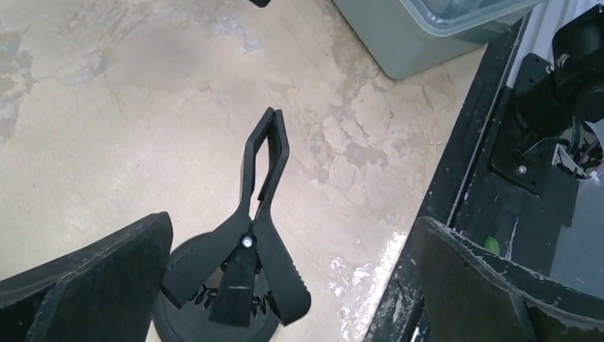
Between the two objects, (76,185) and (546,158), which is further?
(546,158)

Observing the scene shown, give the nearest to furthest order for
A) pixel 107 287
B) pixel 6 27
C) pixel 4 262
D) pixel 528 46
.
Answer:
1. pixel 107 287
2. pixel 4 262
3. pixel 6 27
4. pixel 528 46

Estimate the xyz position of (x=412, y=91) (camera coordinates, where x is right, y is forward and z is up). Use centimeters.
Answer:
(13.1, 48.9, 9.5)

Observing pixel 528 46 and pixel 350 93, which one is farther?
pixel 528 46

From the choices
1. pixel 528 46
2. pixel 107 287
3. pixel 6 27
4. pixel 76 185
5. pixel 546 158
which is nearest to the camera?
pixel 107 287

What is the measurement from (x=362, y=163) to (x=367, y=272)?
11.2 centimetres

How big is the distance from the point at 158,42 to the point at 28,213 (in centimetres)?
20.7

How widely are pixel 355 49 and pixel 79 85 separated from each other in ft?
0.981

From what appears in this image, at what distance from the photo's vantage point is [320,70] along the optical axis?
472 millimetres

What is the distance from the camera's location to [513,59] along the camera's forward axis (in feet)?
1.788

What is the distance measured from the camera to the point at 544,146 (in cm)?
48.5

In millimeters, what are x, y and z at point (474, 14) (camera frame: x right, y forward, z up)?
(168, 392, 152)

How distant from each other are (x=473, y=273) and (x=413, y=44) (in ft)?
1.171

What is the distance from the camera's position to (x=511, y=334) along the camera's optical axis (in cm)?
7.7

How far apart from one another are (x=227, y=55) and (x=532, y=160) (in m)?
0.368

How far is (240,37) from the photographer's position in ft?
1.522

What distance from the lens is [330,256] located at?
0.396 metres

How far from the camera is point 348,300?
385 millimetres

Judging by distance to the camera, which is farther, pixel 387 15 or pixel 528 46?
pixel 528 46

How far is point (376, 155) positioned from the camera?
447 millimetres

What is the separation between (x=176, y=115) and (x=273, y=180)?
0.288m

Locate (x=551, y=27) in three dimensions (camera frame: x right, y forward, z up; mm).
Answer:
(362, 583, 208)

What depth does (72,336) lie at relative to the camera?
88 mm
